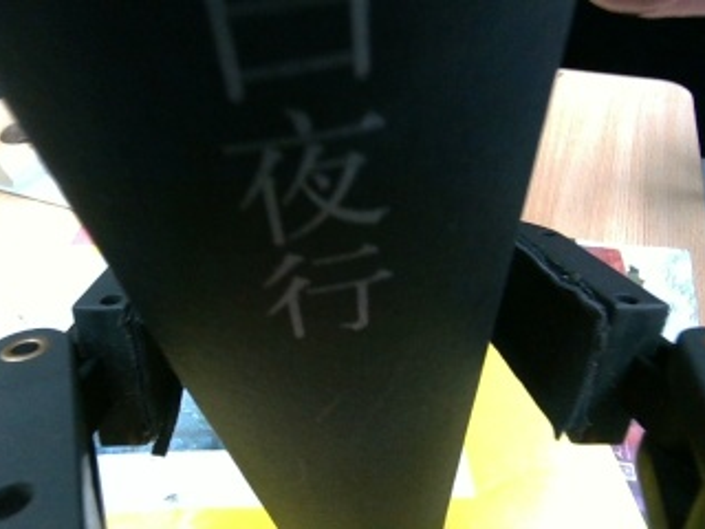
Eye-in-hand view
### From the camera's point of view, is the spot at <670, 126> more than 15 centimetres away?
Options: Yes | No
Yes

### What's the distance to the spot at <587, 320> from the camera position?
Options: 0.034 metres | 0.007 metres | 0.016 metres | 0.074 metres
0.074 metres

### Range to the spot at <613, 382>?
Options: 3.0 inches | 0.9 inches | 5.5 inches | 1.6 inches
3.0 inches

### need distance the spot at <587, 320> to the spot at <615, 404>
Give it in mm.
16 millimetres

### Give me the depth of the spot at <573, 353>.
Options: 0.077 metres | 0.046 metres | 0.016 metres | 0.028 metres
0.077 metres

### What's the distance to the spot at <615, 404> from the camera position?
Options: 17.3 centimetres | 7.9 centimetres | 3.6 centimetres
7.9 centimetres

